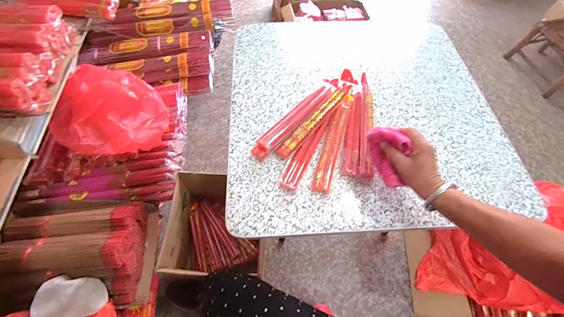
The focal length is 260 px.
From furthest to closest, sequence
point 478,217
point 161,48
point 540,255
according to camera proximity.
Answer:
point 161,48 → point 478,217 → point 540,255

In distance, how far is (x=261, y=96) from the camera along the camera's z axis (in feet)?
2.292

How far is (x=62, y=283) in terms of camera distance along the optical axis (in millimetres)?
717

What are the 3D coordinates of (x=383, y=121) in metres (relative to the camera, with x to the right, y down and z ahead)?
(0.258, -0.093, 0.667)

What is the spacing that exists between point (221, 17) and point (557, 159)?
6.295 feet

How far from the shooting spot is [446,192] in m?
0.435

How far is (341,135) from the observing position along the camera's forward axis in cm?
62.4

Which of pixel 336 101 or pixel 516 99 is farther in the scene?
pixel 516 99

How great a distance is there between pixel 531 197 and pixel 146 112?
1170 mm

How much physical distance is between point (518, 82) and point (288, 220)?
5.683 ft

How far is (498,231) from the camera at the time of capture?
1.203 feet

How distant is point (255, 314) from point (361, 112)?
0.503m

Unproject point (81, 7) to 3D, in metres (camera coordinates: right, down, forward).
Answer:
(-0.537, -0.404, 0.702)

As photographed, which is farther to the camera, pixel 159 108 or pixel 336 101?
pixel 159 108

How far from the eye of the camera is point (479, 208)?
395mm

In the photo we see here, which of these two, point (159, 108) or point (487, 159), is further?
point (159, 108)

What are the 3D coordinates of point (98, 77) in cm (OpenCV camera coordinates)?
(-63.1, -28.0, 90.4)

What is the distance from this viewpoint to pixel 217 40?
143.0 centimetres

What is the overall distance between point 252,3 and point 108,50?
1.071 m

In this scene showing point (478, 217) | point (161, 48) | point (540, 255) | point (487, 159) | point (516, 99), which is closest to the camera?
point (540, 255)

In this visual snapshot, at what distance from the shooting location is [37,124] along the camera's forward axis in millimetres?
593

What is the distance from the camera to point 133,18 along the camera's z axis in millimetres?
1375

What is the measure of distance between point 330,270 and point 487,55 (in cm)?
164.7
